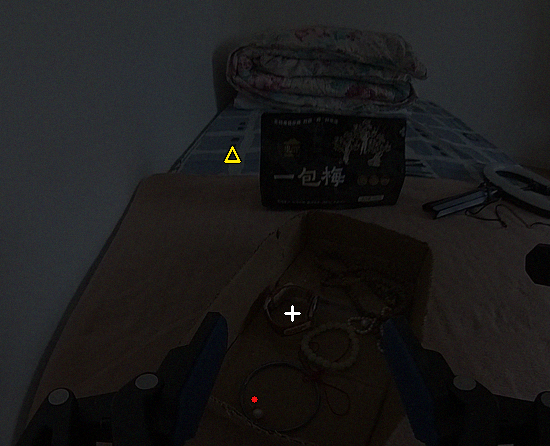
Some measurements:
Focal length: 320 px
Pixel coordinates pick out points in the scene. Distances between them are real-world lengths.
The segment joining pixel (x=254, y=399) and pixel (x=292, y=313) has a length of 0.107 m.
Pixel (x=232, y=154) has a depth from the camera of 0.739 m.
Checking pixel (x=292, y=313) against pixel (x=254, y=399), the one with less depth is pixel (x=254, y=399).
